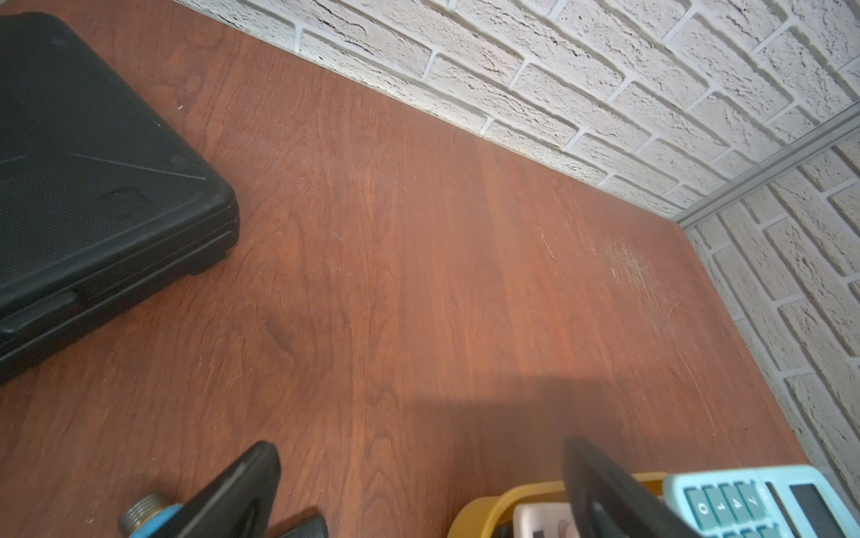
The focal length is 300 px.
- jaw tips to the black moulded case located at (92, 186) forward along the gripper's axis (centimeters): 11.7
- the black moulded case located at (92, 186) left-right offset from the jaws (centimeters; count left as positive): 19.3
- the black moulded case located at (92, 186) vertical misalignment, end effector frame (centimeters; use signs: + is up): 5.4
